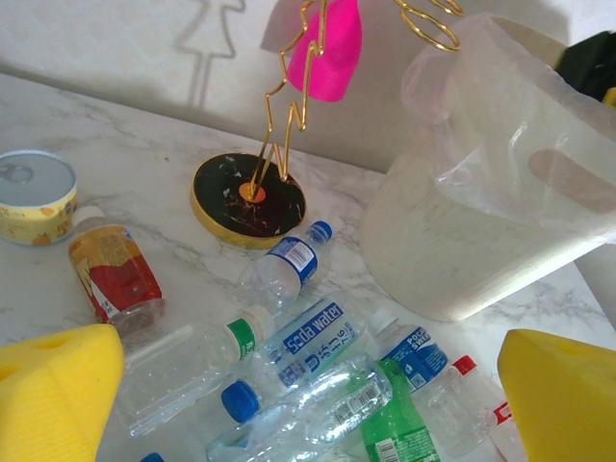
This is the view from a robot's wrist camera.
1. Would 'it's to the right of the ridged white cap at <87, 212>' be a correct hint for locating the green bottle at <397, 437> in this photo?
yes
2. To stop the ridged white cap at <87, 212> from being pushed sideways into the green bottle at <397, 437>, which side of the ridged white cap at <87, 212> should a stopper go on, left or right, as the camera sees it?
right
